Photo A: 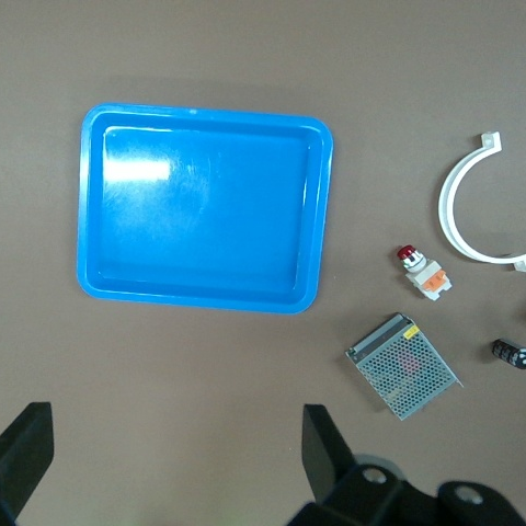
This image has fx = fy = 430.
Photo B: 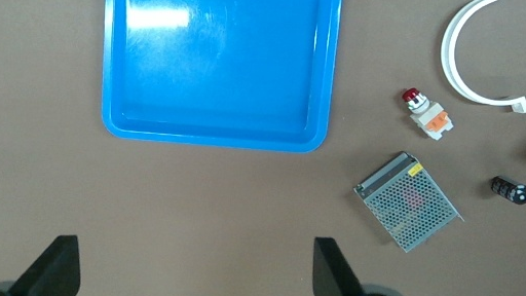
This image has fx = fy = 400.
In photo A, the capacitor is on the right.
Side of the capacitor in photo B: right.
